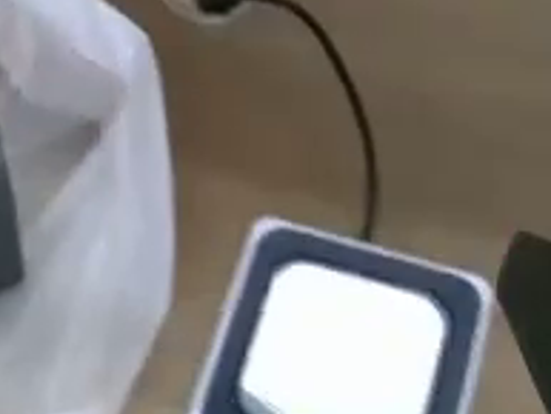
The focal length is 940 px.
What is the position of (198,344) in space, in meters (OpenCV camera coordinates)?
(-0.033, 0.059, 0.408)

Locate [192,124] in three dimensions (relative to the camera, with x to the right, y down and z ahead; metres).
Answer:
(-0.043, -0.042, 0.491)

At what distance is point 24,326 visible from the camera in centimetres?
39.6

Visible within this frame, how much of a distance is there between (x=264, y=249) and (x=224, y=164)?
0.119 metres

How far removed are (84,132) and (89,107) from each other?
0.015m

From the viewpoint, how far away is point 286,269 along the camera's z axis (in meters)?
0.363

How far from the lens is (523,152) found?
51.2 cm

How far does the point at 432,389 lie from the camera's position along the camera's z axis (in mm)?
347

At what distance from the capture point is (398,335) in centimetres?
35.5

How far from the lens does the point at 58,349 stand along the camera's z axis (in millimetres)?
384

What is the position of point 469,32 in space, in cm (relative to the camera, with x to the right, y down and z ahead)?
(10.1, -9.3, 56.3)

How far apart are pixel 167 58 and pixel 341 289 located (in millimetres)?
209

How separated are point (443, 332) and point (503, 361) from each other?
0.084 m

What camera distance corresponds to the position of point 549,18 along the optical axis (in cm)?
57.9

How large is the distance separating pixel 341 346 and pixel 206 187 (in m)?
0.143

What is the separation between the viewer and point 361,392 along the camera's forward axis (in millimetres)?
342

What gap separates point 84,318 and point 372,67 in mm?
226

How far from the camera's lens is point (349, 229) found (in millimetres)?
461
